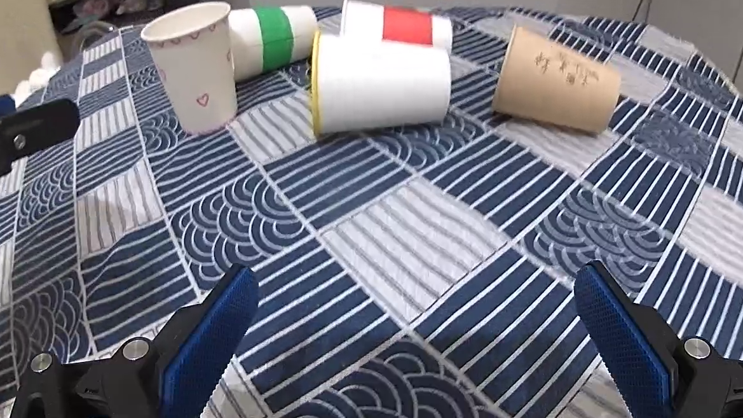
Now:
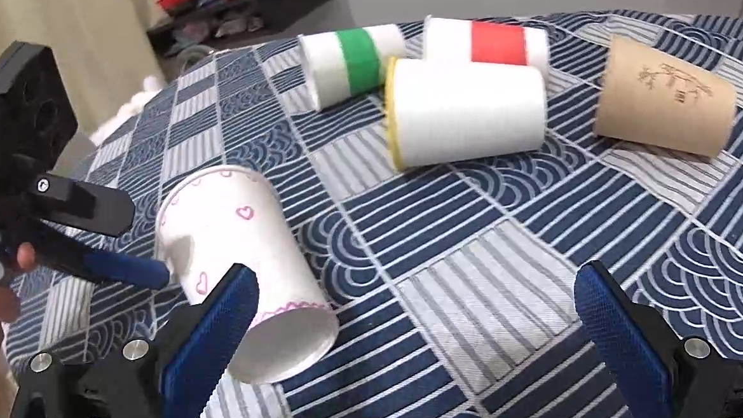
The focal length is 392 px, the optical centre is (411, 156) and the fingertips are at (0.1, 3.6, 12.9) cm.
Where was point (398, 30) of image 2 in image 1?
[311, 12]
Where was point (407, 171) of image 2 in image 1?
[321, 137]
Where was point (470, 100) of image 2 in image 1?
[384, 75]
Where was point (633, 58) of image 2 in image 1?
[530, 46]
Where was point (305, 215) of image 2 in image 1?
[227, 177]
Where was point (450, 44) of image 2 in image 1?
[365, 25]
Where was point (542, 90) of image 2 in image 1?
[448, 70]
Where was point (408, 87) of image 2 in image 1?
[331, 59]
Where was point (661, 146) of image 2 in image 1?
[552, 122]
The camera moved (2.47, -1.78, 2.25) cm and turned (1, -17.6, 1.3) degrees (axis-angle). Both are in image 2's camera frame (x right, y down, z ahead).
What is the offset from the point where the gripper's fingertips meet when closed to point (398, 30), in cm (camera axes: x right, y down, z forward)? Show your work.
Match in image 1: (311, 12)
Lens distortion: too large to triangulate
Depth by eye ≈ 34.8 cm
Right of the camera ≈ -1.2 cm
Down from the camera ≈ -11.6 cm
From the fingertips = (right, down, depth) - fingertips = (-1.2, -11.6, 34.8) - (0.1, 3.6, 12.9) = (-1.3, -15.2, 21.9) cm
Between the fingers? no
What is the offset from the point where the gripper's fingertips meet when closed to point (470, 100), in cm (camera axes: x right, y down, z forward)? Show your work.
Match in image 1: (384, 75)
Lens distortion: small
Corrected for the turn = (384, 75) rotated by (-1, 17.6, -1.3) degrees = (504, 79)
Disparity in x = 504 - 470 = 34 px
Pixels from centre = 504 - 411 = 93 px
Depth = (focal length · move right - pixels from centre · move ahead) / disparity = (392 · 2.47 - 93 · 2.25) / 34 = (968.24 - 209.25) / 34 = 758.99 / 34 = 22.3 cm
Right of the camera = (x - centre x) · depth / focal length = (470 - 411) · 22.3 / 392 = 3.4 cm
Down from the camera = (y - centre y) · depth / focal length = (100 - 156) · 22.3 / 392 = -3.2 cm
From the fingertips = (right, down, depth) - fingertips = (3.4, -3.2, 22.3) - (0.1, 3.6, 12.9) = (3.3, -6.8, 9.4) cm
Between the fingers? no
